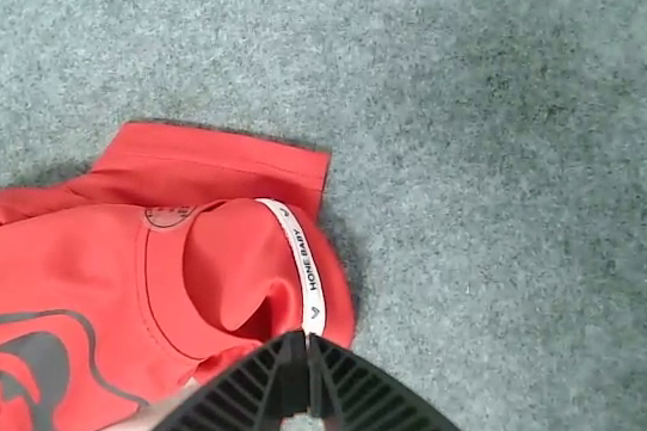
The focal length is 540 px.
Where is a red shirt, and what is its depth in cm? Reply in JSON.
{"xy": [103, 276], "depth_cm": 21.8}
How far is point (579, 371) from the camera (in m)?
0.245
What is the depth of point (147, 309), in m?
0.212
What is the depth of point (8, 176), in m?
0.279
